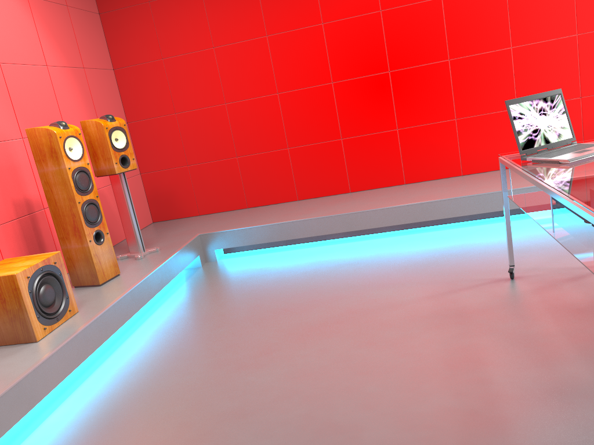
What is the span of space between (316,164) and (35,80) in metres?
2.36

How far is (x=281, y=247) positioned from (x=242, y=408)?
2298 millimetres

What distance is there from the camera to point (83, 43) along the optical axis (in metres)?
4.38

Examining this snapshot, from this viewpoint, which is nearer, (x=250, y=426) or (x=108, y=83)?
(x=250, y=426)

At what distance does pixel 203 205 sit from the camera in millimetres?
5021

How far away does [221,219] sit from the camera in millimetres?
4646

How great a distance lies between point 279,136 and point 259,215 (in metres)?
0.77

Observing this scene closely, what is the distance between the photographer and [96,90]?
14.7ft

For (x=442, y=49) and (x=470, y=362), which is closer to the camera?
(x=470, y=362)

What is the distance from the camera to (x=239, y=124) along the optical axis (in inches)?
187

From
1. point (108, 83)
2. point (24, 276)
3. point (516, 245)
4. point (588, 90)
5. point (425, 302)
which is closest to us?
point (24, 276)

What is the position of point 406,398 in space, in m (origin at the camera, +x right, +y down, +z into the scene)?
(0.41, 0.66, 1.94)

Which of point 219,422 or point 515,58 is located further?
point 515,58

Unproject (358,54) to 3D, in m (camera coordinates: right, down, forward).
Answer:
(0.53, -1.45, 4.43)

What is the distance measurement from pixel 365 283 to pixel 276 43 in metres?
2.46

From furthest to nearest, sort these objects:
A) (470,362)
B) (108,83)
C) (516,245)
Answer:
(108,83) → (516,245) → (470,362)

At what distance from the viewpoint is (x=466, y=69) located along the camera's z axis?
4.33 metres

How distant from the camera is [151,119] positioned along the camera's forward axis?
488 centimetres

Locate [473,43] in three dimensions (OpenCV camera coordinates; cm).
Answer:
(146, -149, 427)

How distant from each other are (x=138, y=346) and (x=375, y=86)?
2929 millimetres

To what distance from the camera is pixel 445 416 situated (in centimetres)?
180

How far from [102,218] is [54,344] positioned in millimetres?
1089

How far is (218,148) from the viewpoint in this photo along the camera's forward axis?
191 inches
